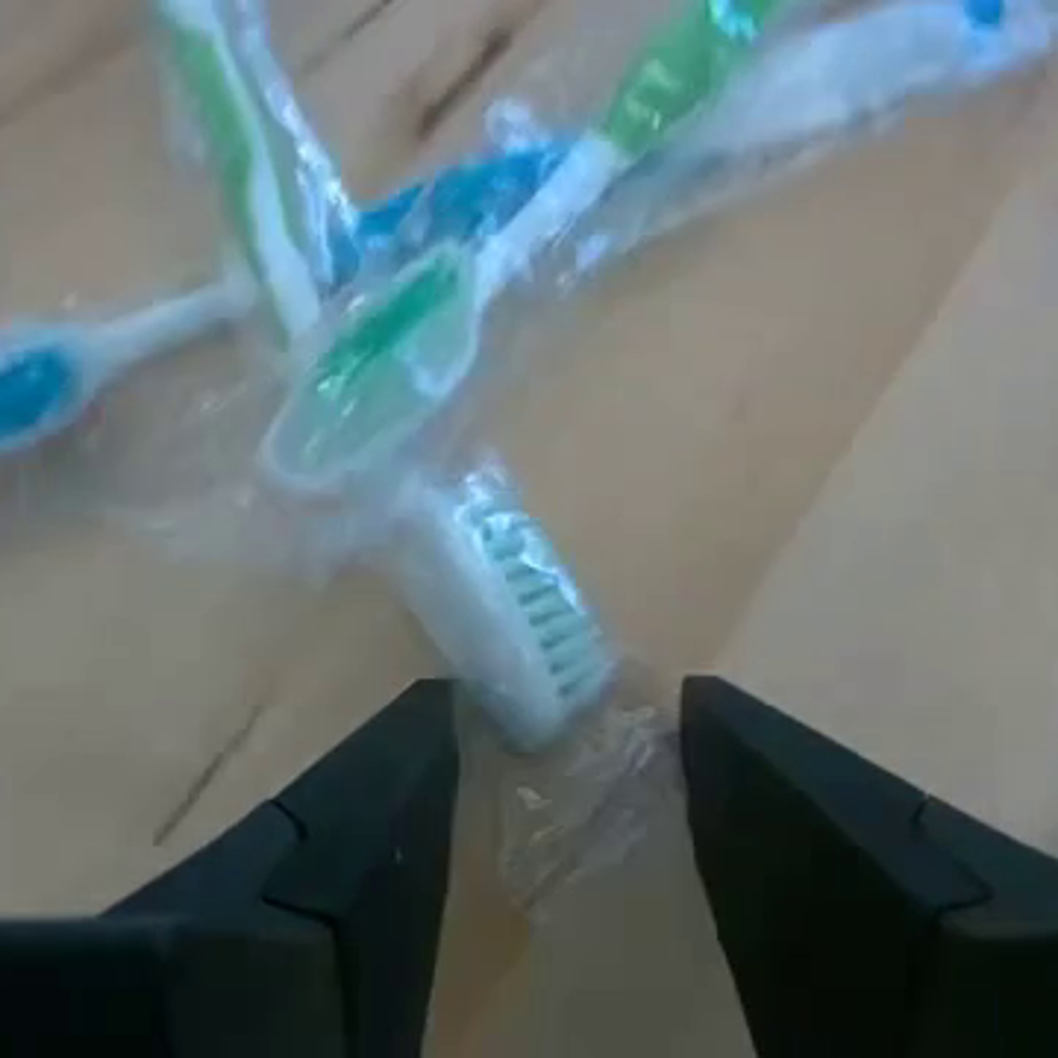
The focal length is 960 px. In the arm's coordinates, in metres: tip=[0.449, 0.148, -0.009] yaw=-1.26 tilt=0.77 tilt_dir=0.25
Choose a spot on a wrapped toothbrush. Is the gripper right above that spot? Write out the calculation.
Wrapped toothbrush: at (489, 589)
Going straight down, the gripper lands at: (576, 703)
Error right in the image ≈ -0.011 m
Error up in the image ≈ 0.012 m
Image right, in the arm's axes = (cos(yaw), sin(yaw)) = (cos(-1.26), sin(-1.26)) = (0.306, -0.952)
Image up, in the arm's axes = (-sin(yaw), cos(yaw)) = (0.952, 0.306)
Move = error right × image right + error up × image up = -0.011 × (0.306, -0.952) + 0.012 × (0.952, 0.306) = (0.008, 0.014) m
Goal = tip + move = (0.449, 0.148) + (0.008, 0.014) = (0.457, 0.162) m
Length of the move = √(0.008² + 0.014²) = 0.016 m
Lined up (within 0.02 m)? 0.016 < 0.02, so yes
